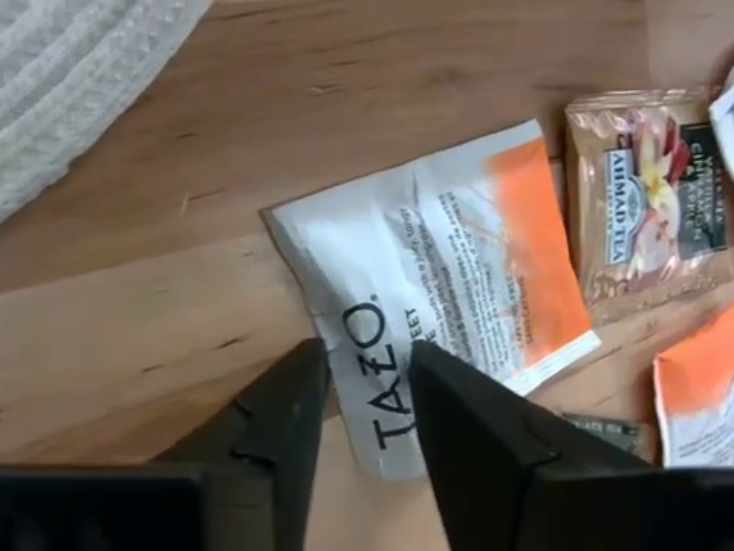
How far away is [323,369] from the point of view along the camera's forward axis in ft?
0.320

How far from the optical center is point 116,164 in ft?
0.259

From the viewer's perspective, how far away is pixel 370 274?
10.1 cm

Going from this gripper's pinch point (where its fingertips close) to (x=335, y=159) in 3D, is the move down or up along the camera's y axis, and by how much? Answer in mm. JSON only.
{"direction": "up", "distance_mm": 42}

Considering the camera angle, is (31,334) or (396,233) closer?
(31,334)

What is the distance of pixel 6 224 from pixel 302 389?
5.4cm

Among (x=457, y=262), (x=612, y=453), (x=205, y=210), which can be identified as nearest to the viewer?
(x=612, y=453)

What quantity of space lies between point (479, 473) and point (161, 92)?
7.9 centimetres

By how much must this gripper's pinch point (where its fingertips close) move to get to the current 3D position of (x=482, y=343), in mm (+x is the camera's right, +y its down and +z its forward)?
(26, -4, 6)

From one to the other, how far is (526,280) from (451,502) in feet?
0.189

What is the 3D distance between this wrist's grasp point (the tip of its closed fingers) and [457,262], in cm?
3.0

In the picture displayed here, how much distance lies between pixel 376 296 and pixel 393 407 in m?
0.025

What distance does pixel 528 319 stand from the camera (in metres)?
0.122

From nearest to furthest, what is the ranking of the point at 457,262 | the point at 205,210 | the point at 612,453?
the point at 612,453, the point at 205,210, the point at 457,262

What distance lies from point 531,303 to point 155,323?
0.085 meters

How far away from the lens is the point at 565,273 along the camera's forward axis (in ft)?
0.414

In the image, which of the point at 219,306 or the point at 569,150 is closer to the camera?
the point at 219,306

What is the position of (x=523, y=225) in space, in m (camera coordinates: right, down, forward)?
(0.036, -0.011, 0.118)

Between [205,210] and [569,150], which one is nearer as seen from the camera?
[205,210]

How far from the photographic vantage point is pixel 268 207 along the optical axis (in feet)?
0.300

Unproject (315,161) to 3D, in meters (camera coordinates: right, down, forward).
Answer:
(-0.010, -0.022, 0.095)

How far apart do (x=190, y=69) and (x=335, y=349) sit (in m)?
0.059

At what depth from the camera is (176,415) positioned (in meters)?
0.087

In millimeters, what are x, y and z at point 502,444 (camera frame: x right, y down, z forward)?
(18, 22, 67)

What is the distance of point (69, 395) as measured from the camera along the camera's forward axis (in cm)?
7.9

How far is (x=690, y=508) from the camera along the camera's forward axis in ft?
0.128

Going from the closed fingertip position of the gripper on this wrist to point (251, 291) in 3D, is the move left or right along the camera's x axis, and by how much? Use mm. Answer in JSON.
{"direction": "left", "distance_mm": 22}
